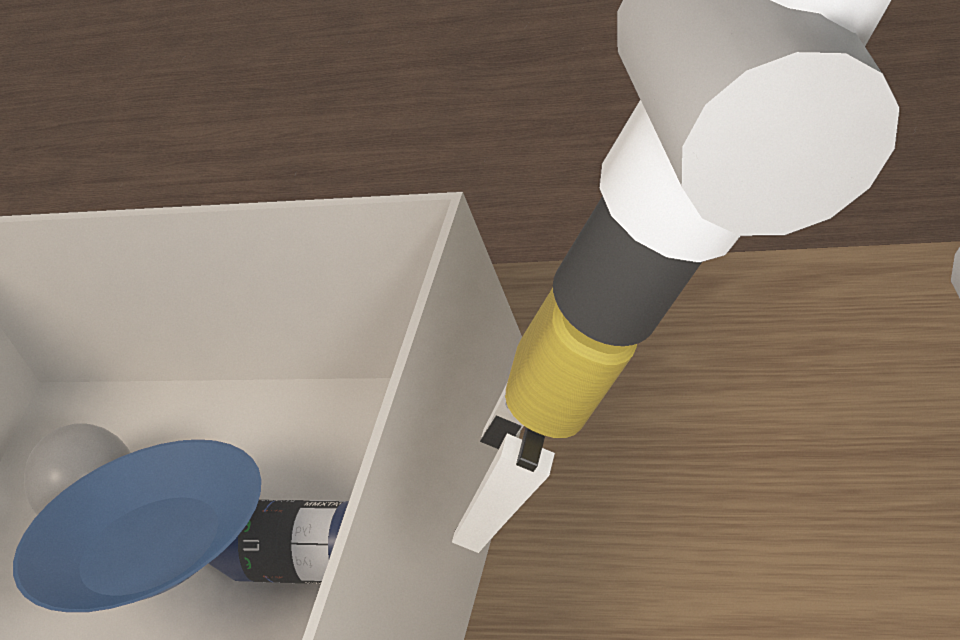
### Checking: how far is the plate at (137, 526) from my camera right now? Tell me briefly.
Approximately 114.0 centimetres.

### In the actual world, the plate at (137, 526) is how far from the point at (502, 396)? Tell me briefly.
It comes to 37.2 centimetres.

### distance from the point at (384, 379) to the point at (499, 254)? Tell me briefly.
My estimate is 133.8 centimetres.

